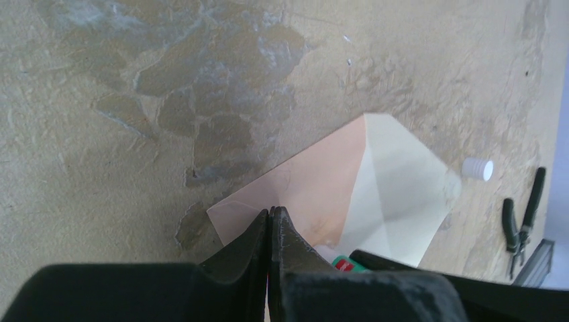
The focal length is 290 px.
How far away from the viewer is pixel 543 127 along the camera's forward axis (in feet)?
1.377

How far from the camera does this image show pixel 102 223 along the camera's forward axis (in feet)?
0.355

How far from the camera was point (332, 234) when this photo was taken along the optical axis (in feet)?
0.610

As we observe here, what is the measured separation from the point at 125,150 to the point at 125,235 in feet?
0.112

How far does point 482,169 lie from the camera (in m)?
0.267

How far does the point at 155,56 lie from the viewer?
0.357 feet

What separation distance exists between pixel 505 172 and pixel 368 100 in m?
0.287

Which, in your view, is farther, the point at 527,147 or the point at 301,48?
the point at 527,147

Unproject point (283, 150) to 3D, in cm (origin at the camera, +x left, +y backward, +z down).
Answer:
(0.3, -15.2, -0.7)

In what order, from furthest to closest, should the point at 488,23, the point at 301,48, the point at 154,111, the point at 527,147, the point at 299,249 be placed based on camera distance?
the point at 527,147 → the point at 488,23 → the point at 301,48 → the point at 154,111 → the point at 299,249

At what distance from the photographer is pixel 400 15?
18.8 cm

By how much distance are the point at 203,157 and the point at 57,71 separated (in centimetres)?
5.8

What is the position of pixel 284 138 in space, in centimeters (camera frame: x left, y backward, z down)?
(0.2, -15.1, -1.3)

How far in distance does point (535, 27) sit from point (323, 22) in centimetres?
32.9

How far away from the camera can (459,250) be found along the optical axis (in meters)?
0.316

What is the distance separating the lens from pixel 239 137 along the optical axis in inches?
5.33

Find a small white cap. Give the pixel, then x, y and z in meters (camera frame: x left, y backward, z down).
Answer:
(478, 170), at (-0.180, -0.270, 0.006)

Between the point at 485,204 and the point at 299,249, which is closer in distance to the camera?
the point at 299,249
